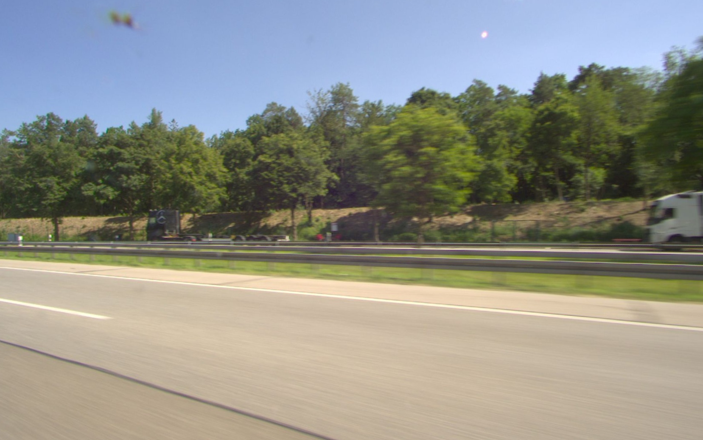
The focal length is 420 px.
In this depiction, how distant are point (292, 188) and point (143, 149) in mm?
20620

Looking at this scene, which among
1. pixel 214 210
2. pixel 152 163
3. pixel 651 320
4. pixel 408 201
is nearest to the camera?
pixel 651 320

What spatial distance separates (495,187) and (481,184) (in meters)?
1.78

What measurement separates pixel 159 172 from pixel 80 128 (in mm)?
41989

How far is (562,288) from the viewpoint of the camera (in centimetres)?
1024

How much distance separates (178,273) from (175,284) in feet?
11.2

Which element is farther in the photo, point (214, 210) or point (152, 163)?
point (214, 210)

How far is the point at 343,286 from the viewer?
11237 millimetres

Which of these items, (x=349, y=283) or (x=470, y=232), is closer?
(x=349, y=283)

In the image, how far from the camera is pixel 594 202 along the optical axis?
47.6m

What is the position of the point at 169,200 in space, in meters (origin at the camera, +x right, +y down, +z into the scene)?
(-21.21, -2.17, 48.20)

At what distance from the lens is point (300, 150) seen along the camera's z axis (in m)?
46.4

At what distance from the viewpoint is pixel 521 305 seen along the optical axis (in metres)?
8.37

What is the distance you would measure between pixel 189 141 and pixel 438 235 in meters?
30.5

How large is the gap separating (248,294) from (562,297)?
7130 mm

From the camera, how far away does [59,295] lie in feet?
31.5

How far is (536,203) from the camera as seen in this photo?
1961 inches

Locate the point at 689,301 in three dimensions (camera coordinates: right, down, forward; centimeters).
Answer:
(691, 160, 856)

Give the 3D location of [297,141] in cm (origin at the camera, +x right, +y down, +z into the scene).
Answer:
(-612, -851, 4734)

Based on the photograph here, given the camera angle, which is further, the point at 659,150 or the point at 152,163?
the point at 152,163

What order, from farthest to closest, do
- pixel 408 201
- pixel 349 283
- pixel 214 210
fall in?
pixel 214 210, pixel 408 201, pixel 349 283

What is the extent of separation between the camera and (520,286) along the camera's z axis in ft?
34.6

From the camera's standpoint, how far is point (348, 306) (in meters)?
8.23
